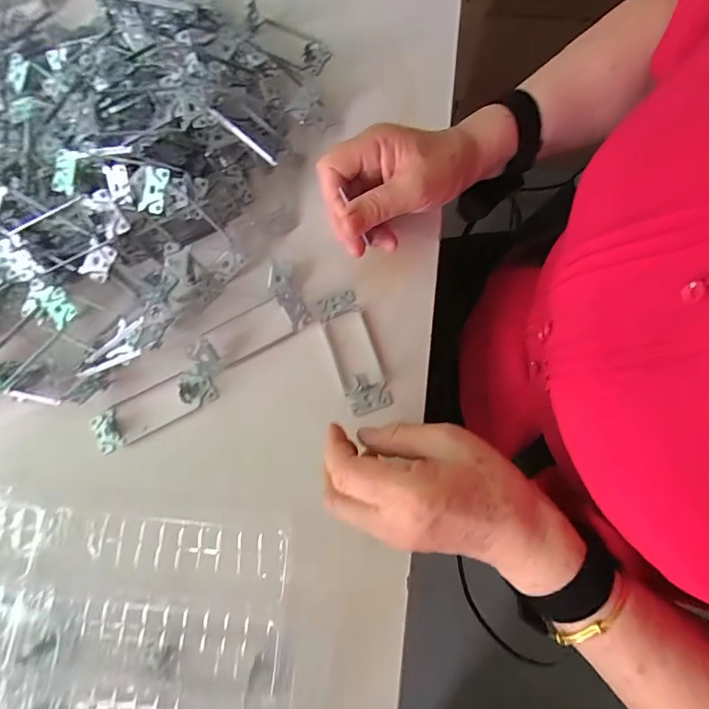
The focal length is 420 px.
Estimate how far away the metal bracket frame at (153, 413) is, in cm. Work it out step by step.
Edge pixels: (95, 438), (213, 379)
True span ~ 10.8 cm
Span in pixels = sqrt((213 - 95)**2 + (438 - 379)**2) = 132 px
Distance = focal length * true span / span in pixels = 420 * 10.8 / 132 = 34.4 cm
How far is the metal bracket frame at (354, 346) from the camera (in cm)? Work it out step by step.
Edge pixels: (332, 293), (373, 413)
True span ~ 10.5 cm
Span in pixels = sqrt((373 - 332)**2 + (413 - 293)**2) = 127 px
Distance = focal length * true span / span in pixels = 420 * 10.5 / 127 = 34.7 cm
